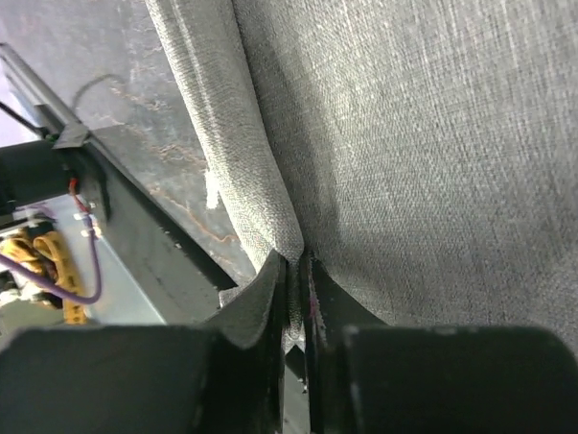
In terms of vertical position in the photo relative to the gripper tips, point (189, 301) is further down.
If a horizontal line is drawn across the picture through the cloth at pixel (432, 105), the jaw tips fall below it.
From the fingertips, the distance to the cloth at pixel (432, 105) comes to 7.9 centimeters.
